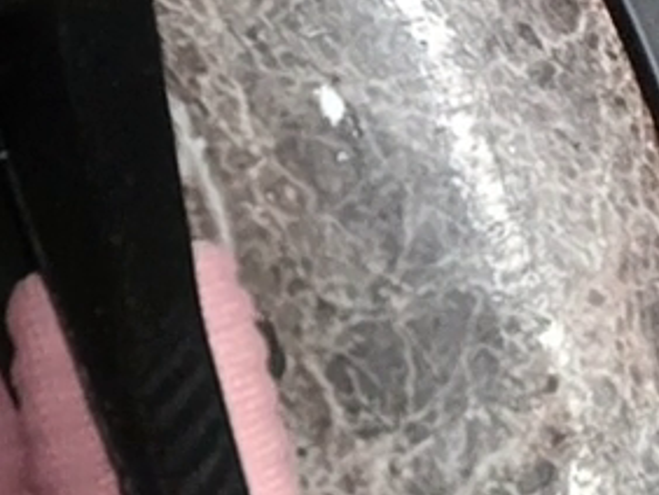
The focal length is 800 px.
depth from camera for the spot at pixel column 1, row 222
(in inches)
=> 2.7 inches
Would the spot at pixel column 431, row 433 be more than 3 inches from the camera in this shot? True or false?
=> true
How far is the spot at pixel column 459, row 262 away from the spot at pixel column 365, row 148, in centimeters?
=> 1.8 centimeters
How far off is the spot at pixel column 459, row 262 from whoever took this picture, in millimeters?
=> 100 millimeters
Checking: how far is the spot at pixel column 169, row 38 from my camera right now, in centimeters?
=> 10.1 centimeters
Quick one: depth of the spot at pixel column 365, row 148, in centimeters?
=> 10.1 centimeters
